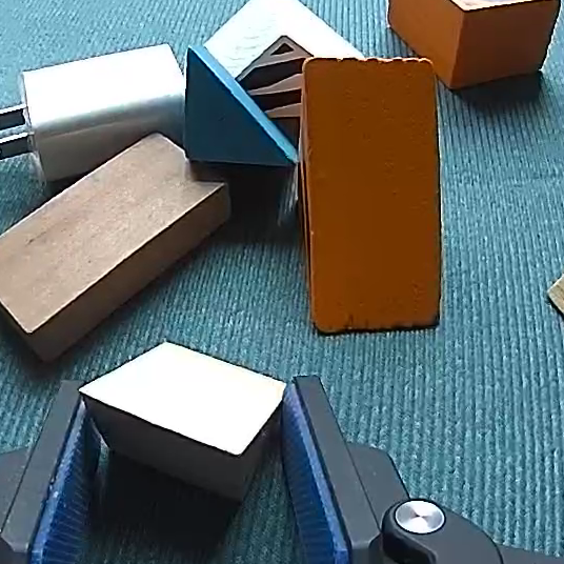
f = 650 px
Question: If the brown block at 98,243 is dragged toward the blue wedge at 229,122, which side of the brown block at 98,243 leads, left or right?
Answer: right

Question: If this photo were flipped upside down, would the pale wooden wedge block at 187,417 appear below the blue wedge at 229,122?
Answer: no

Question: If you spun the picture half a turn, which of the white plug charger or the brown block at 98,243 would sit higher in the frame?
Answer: the brown block

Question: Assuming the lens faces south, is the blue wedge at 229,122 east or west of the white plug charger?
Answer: west

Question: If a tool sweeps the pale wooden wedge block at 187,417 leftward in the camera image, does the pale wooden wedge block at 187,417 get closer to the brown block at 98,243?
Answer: yes

